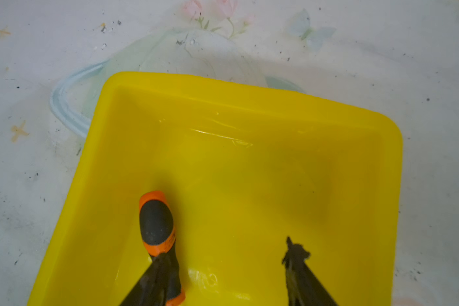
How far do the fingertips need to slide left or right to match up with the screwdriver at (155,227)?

left by 2.0 in

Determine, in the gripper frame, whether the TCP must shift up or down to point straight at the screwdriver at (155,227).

down

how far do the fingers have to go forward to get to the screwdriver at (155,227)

approx. 2.1 in

